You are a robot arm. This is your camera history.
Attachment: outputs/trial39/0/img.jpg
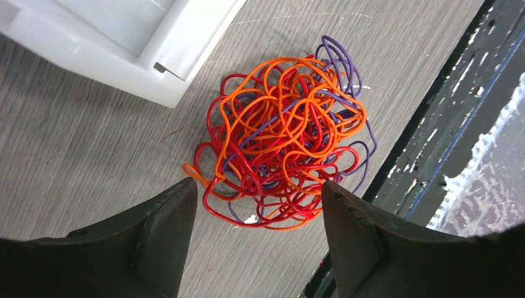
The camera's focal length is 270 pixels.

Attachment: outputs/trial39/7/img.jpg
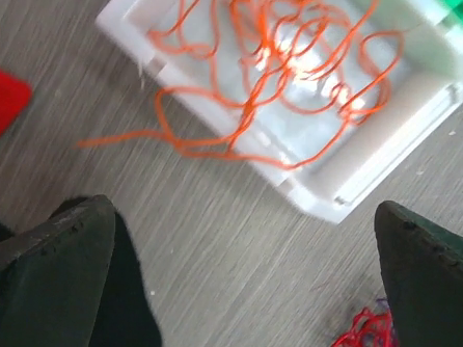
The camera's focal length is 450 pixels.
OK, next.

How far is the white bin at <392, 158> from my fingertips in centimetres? 15.3 centimeters.
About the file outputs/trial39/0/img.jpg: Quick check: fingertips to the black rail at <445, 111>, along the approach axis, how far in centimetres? 11.5 centimeters.
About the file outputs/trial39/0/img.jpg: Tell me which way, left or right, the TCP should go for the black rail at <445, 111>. Right.
